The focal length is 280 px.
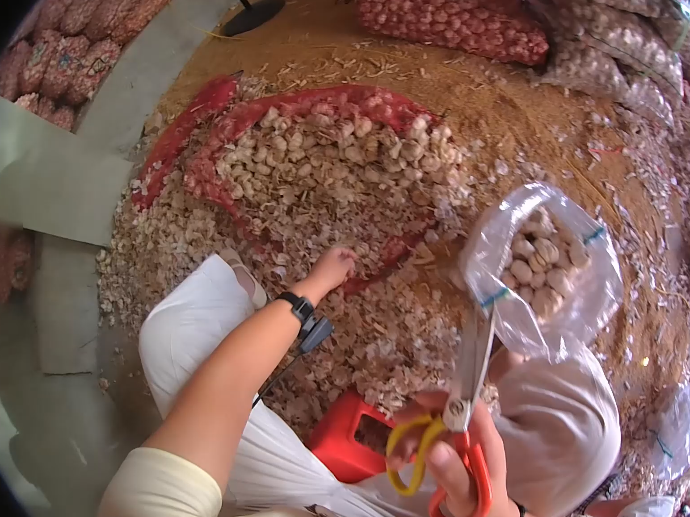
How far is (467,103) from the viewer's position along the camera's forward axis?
72.6cm

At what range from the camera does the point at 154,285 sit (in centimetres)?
90.5

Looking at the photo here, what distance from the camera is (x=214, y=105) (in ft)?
2.972

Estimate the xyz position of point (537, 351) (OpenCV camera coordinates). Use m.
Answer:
(0.265, 0.129, 0.299)

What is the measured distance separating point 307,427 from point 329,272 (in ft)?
1.602

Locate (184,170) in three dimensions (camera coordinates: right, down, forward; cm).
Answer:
(-67.6, -36.9, 96.7)

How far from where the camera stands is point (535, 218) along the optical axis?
0.430m

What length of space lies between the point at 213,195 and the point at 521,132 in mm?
997

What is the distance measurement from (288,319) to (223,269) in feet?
0.919

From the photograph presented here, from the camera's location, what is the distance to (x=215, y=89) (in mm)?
926

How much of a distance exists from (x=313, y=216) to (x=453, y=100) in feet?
1.966

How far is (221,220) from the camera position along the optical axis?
35.42 inches

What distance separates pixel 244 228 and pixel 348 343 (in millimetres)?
484

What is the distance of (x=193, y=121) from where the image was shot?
968 millimetres

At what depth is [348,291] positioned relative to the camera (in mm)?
736

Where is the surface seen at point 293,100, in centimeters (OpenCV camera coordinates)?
(-16.2, -47.2, 71.8)

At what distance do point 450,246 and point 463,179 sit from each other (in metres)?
0.195

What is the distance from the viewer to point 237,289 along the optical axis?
2.003ft
